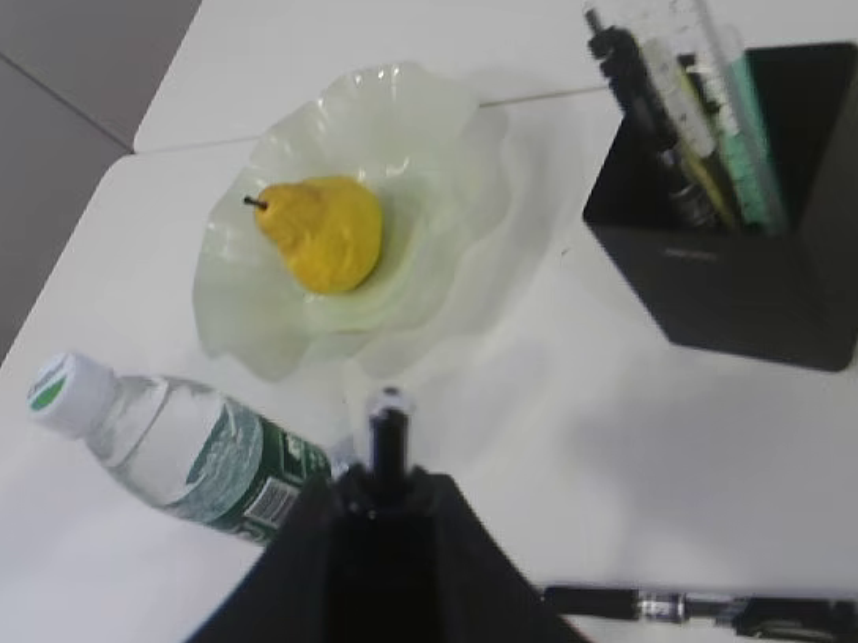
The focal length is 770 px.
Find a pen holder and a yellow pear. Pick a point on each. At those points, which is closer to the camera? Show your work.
Pen holder: at (783, 298), depth ≈ 26.9 cm
Yellow pear: at (324, 223), depth ≈ 46.0 cm
Comparison: 26.9 < 46.0
Closer to the camera: pen holder
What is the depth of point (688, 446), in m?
0.331
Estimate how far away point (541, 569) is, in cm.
34.6
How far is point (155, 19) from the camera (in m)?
1.365
